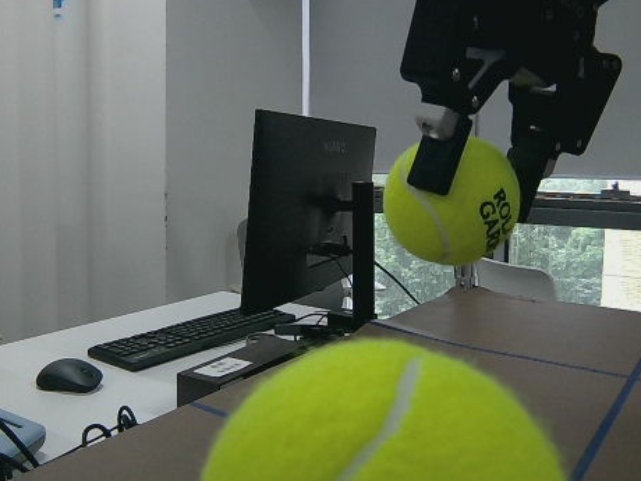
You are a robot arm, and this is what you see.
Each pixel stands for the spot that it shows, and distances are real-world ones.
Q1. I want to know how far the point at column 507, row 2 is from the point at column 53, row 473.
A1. The point at column 507, row 2 and the point at column 53, row 473 sit about 533 millimeters from each other.

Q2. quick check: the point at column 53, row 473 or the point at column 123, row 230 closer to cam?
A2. Comparing the point at column 53, row 473 and the point at column 123, row 230, the smaller distance from the camera belongs to the point at column 53, row 473.

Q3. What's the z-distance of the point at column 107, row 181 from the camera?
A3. The camera is separated from the point at column 107, row 181 by 2493 millimeters.

